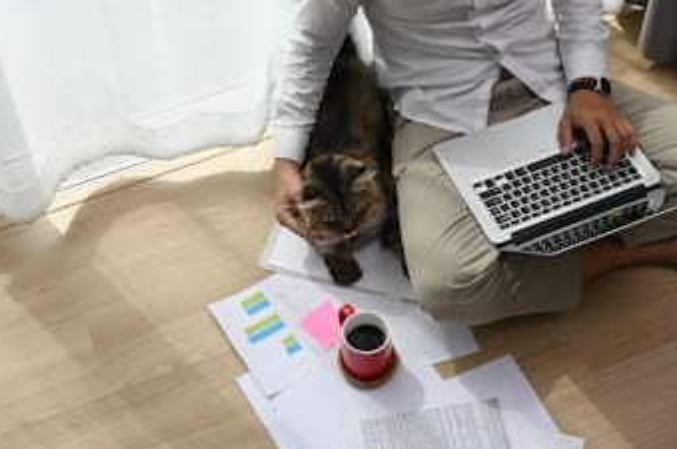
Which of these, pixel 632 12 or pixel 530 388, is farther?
pixel 632 12

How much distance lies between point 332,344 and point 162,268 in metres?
0.33

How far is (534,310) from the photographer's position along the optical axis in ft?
5.73

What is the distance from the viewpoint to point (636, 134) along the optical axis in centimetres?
178

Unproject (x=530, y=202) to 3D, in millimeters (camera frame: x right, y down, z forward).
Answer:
(288, -34, 1651)

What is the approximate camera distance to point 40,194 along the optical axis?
1.86m

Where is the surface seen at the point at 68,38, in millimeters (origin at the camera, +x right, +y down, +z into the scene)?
(-429, -295, 1700)

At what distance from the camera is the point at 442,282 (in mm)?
1676

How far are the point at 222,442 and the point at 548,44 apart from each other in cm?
82

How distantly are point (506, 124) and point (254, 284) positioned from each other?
0.50 m

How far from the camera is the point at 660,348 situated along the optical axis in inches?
70.2

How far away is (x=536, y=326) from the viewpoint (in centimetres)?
180

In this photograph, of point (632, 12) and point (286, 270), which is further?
point (632, 12)

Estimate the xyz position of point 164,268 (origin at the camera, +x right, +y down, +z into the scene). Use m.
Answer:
(-0.30, 0.08, 1.88)

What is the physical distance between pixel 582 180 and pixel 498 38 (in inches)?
10.1

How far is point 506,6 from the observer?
1689 millimetres

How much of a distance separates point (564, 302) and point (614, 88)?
1.23 feet

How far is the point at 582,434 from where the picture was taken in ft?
5.56

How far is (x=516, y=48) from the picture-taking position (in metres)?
1.72

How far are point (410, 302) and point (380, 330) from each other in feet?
0.47

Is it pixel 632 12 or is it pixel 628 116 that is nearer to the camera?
pixel 628 116
